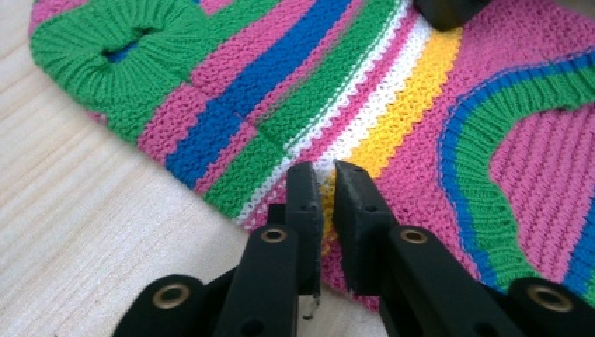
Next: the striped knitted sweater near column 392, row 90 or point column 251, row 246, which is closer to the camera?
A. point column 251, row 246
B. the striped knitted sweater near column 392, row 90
A
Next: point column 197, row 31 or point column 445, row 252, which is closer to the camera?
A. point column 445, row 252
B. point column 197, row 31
A
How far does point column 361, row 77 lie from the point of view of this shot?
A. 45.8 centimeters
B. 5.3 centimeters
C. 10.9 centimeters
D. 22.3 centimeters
C
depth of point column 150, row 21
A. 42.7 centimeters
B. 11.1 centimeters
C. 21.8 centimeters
B
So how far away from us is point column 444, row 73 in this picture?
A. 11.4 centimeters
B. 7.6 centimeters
A
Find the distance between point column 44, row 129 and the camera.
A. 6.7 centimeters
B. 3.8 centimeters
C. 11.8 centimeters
C
